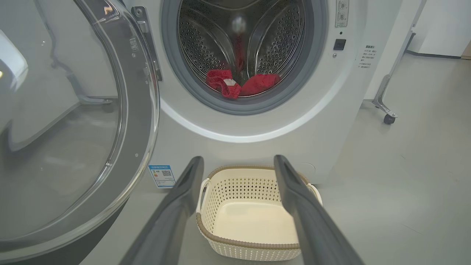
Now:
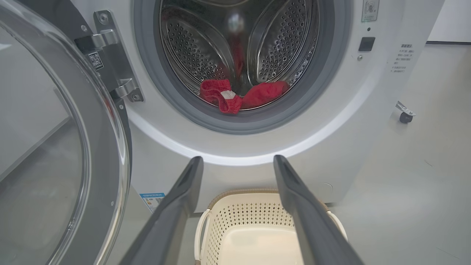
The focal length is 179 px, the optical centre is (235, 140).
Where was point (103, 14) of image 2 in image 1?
[139, 9]
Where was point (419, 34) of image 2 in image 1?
[380, 38]
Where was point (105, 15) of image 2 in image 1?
[140, 10]
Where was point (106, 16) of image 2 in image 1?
[141, 10]
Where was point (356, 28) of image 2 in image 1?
[331, 32]
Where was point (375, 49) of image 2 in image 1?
[346, 49]
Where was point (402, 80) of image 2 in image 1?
[368, 74]
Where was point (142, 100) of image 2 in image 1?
[161, 80]
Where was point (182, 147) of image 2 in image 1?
[189, 123]
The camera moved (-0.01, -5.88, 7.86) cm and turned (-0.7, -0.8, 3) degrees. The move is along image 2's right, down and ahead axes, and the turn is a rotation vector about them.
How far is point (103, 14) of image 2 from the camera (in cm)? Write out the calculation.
In image 1: (139, 9)
Lens distortion: too large to triangulate
Estimated depth ≈ 23.3 cm
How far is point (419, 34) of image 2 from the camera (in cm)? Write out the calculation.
In image 1: (380, 38)
Lens distortion: too large to triangulate
Estimated depth ≈ 24.6 cm
